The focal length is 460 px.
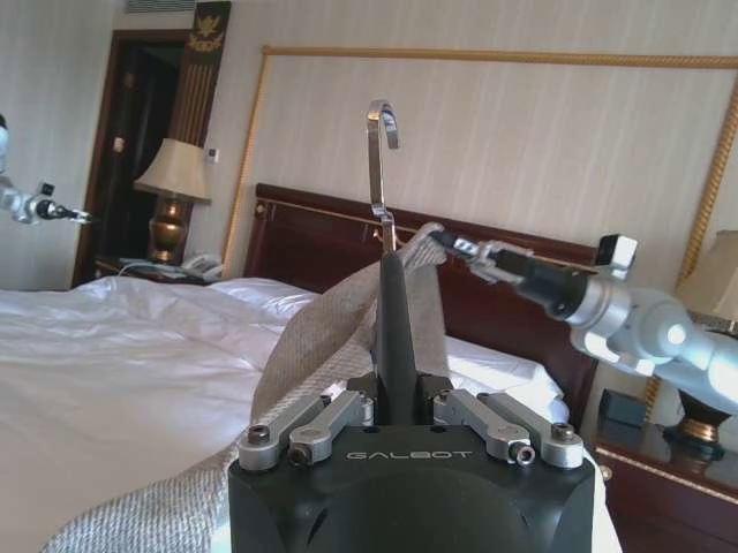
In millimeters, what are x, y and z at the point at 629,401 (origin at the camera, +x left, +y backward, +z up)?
(-928, -1624, -427)

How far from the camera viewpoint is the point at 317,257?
247.0 cm

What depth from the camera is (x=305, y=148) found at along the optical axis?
101.08 inches

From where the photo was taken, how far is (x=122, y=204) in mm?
3611

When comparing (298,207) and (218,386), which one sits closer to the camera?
(218,386)

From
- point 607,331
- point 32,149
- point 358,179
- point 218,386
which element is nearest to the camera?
point 607,331

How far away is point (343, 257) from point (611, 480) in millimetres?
1540

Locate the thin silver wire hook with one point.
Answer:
(375, 156)

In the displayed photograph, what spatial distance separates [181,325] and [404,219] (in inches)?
46.18

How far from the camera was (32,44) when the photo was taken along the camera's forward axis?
118.18 inches

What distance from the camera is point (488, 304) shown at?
205.9 cm

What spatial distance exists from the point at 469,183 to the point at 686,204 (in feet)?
2.863

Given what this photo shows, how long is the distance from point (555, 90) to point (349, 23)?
1.175m

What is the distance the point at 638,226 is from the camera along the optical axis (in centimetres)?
183.6

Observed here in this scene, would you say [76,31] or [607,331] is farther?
[76,31]

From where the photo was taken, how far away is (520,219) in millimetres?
2040

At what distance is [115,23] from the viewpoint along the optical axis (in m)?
3.358

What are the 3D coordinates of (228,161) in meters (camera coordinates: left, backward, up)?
(0.886, -2.827, 0.756)
